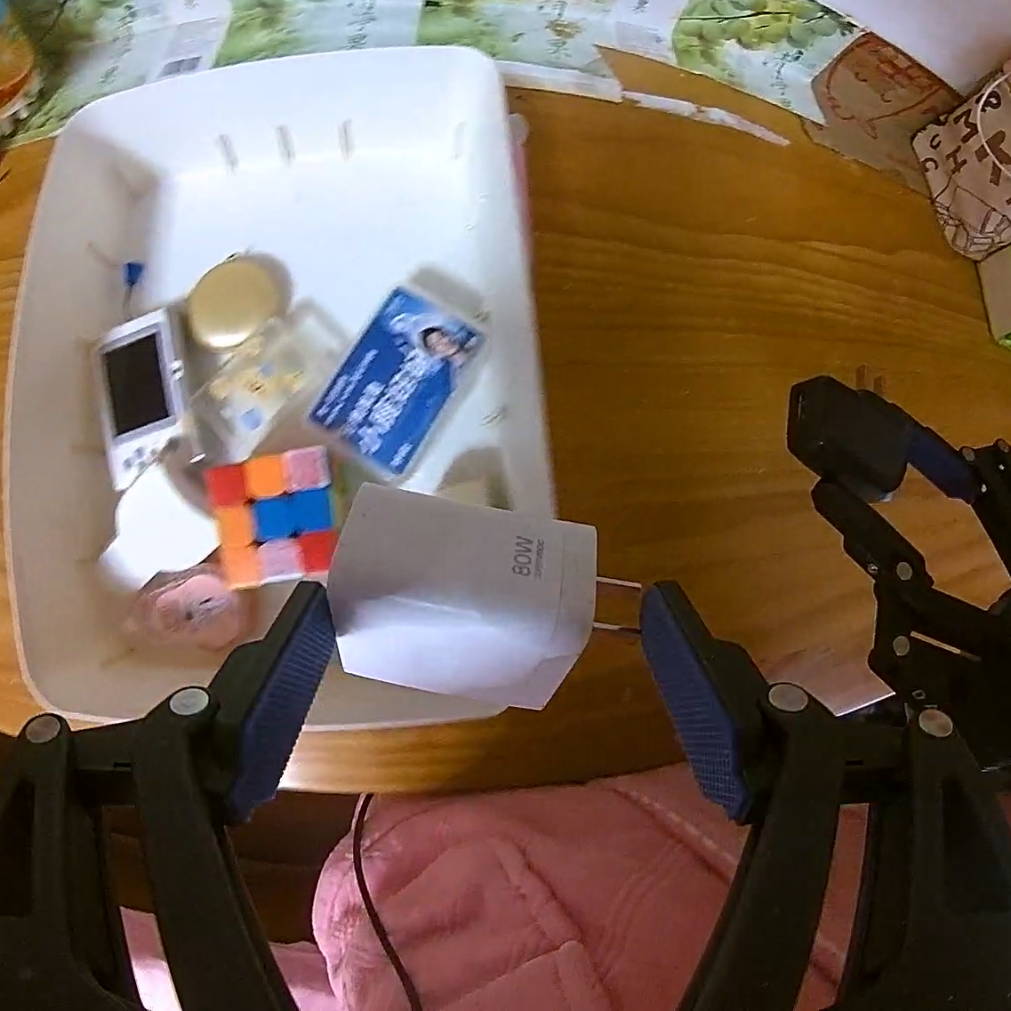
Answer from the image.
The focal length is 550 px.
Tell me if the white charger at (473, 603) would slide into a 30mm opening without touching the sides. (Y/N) N
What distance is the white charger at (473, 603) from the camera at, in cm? 11.1cm
